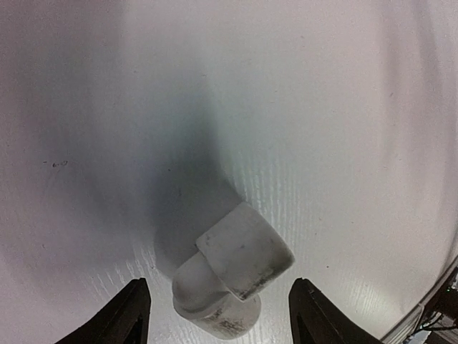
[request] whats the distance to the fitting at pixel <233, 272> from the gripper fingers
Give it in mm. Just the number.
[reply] 13
